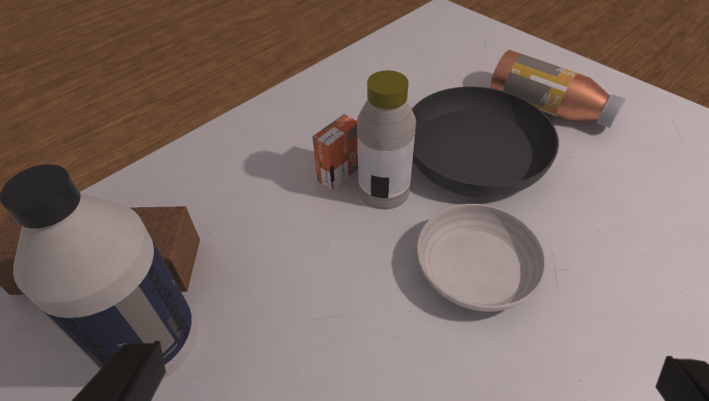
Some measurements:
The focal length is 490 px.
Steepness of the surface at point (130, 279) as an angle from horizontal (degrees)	90
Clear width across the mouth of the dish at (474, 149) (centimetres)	14
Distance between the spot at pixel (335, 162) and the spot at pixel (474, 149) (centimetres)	14
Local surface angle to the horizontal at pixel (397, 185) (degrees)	90
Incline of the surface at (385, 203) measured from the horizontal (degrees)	90
